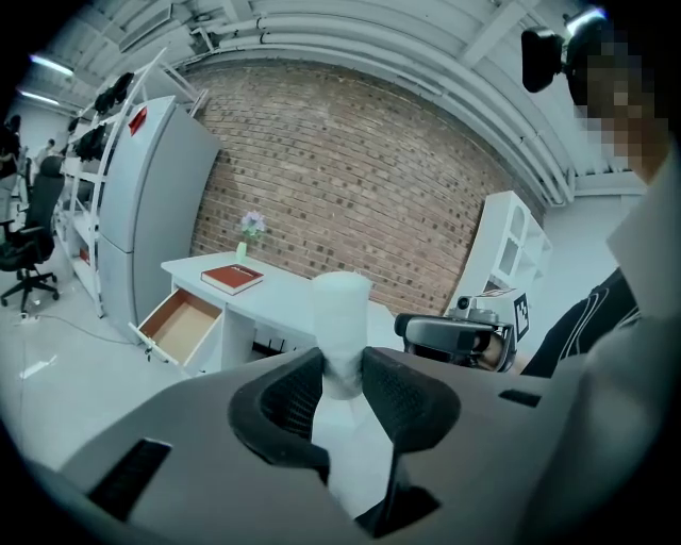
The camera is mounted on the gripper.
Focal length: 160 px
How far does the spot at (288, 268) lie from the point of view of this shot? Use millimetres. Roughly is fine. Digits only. 1176
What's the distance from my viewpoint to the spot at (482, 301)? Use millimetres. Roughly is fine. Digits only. 175
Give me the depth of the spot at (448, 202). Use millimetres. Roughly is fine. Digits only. 1128
